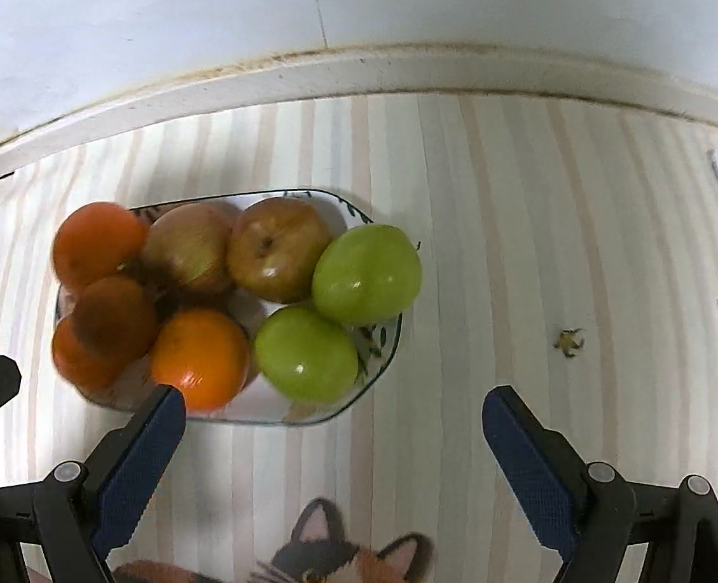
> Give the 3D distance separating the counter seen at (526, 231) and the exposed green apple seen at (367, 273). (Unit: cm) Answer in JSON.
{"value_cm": 14.7}
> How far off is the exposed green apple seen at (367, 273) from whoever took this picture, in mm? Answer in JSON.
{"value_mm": 195}
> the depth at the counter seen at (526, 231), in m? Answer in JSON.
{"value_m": 0.271}
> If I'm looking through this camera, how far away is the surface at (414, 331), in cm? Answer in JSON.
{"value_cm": 25.8}
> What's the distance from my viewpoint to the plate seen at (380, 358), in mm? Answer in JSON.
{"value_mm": 229}
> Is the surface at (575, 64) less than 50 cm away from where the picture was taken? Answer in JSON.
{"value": true}
